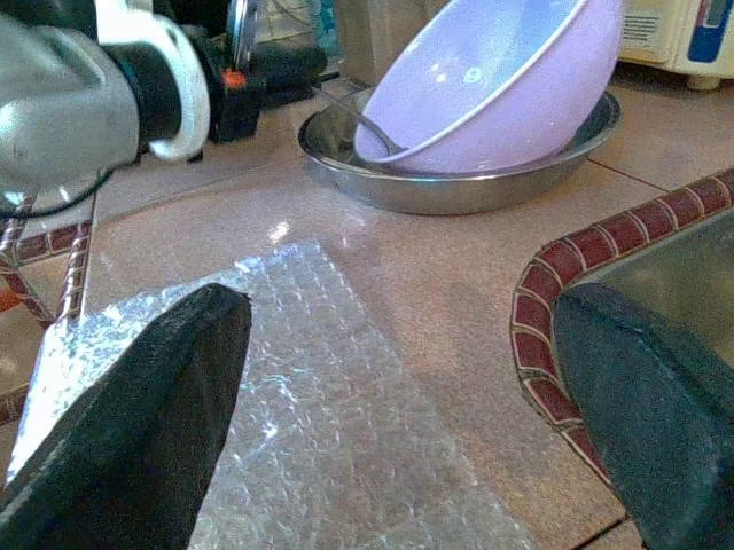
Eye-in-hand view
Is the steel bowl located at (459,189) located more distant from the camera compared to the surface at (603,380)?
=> yes
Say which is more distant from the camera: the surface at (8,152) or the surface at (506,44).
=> surface at (506,44)
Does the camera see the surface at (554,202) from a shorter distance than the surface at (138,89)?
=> no
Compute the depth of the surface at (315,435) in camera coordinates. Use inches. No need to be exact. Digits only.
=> 6
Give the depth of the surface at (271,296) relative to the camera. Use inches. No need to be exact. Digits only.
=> 8
